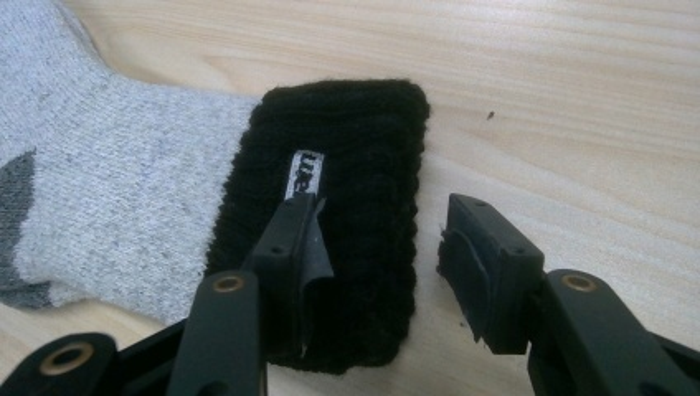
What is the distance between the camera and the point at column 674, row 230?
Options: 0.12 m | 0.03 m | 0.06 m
0.12 m

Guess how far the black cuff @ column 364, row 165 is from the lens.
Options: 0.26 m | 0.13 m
0.13 m

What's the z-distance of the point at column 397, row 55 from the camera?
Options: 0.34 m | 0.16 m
0.16 m

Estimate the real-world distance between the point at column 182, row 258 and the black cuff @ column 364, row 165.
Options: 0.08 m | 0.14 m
0.08 m

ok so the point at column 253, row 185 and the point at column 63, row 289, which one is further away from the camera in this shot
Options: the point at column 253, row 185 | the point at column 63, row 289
the point at column 63, row 289

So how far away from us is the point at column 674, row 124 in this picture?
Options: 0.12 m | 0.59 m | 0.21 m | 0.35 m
0.12 m

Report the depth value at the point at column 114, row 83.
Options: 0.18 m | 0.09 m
0.18 m

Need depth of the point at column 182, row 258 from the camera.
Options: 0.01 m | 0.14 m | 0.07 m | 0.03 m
0.14 m

